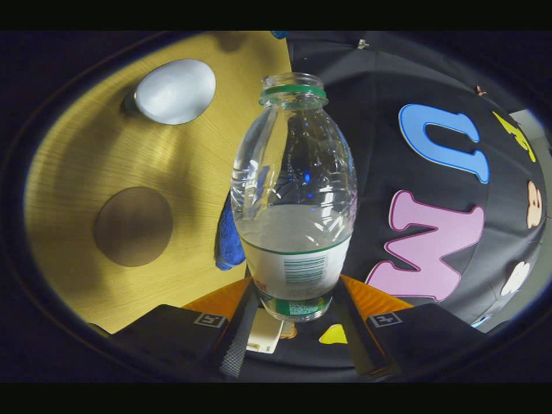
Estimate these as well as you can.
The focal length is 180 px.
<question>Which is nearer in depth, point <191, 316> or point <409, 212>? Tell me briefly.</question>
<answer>Point <191, 316> is nearer.</answer>
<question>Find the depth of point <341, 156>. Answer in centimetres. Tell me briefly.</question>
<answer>7.4 cm from the camera.</answer>
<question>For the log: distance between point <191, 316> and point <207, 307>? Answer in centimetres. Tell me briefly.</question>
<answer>About 1.9 cm.</answer>
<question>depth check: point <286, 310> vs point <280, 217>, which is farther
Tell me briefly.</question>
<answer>My answer is point <286, 310>.</answer>
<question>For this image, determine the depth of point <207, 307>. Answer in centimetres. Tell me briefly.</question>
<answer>Somewhere near 8.5 cm.</answer>
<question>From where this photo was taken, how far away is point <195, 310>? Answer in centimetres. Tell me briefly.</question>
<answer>Somewhere near 7.8 cm.</answer>
